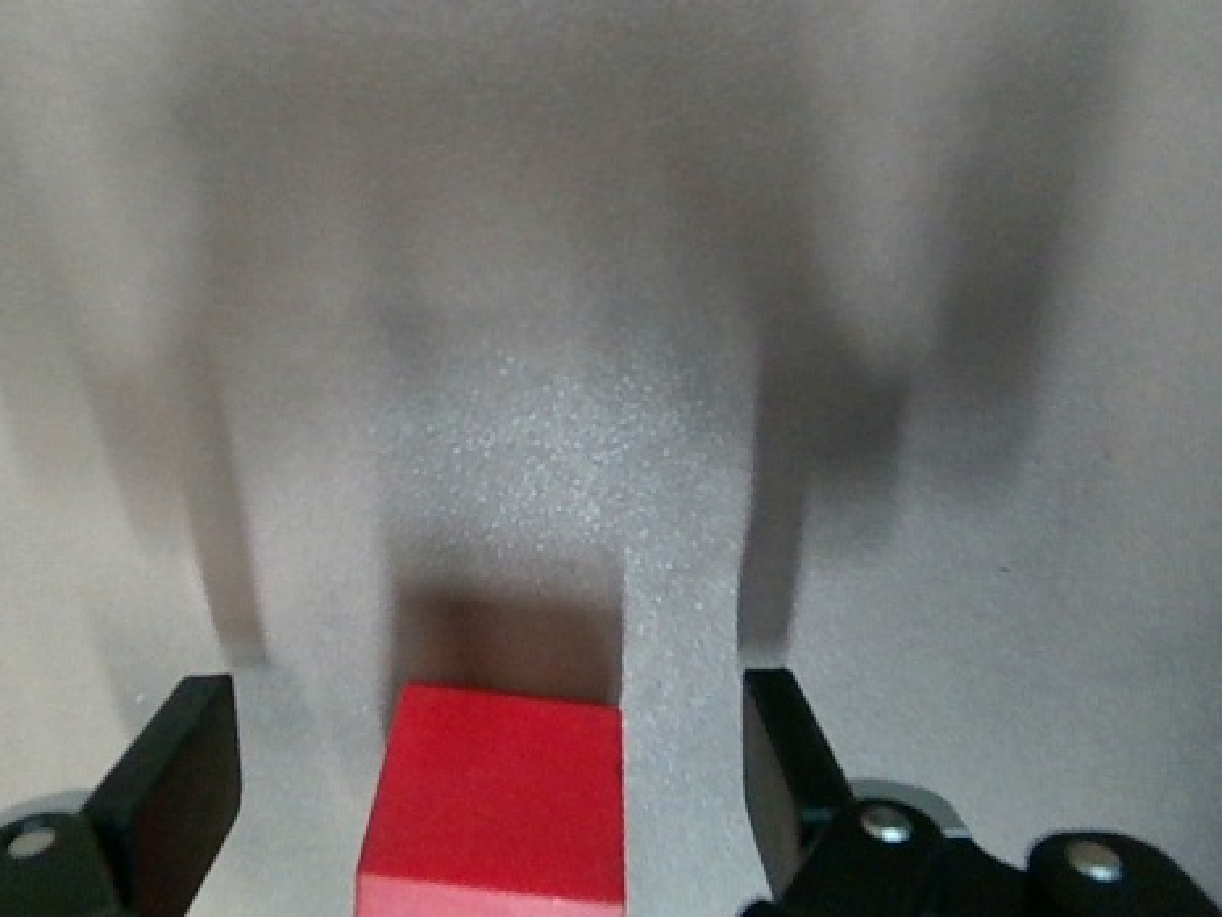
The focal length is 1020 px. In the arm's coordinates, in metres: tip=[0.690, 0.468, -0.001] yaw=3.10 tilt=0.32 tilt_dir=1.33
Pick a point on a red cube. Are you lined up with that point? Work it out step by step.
Red cube: pixel (501, 836)
Spot straight below the gripper: (489, 702)
Error right in the picture: about 0.005 m
Error up in the picture: about 0.003 m
Picture right, in the arm's axes = (cos(yaw), sin(yaw)) = (cos(3.10), sin(3.10)) = (-0.999, 0.042)
Picture up, in the arm's axes = (-sin(yaw), cos(yaw)) = (-0.042, -0.999)
Move = error right * picture right + error up * picture up = 0.005 * (-0.999, 0.042) + 0.003 * (-0.042, -0.999) = (-0.005, -0.003) m
Goal = tip + move = (0.690, 0.468) + (-0.005, -0.003) = (0.685, 0.465) m
Distance to move = sqrt((-0.005)^2 + (-0.003)^2) = 0.006 m
Lined up (within 0.02 m)? 0.006 < 0.02, so yes
